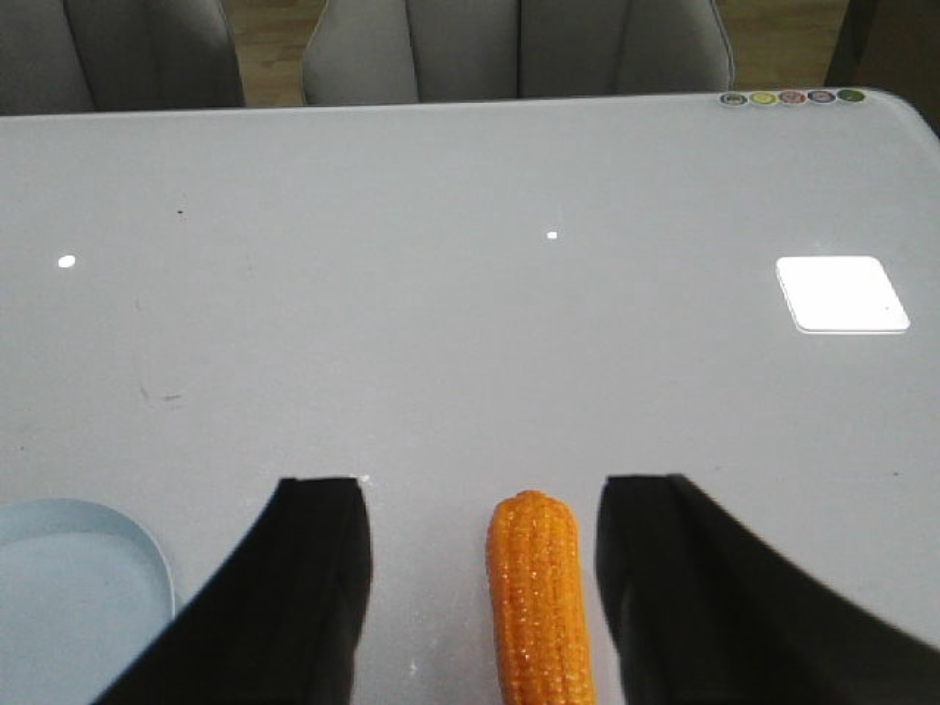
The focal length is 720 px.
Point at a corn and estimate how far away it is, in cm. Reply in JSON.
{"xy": [542, 595], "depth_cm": 33.0}
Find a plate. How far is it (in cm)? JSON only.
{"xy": [74, 589], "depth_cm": 39.0}
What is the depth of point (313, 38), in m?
0.826
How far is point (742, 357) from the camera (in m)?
0.484
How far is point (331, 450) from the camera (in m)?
0.448
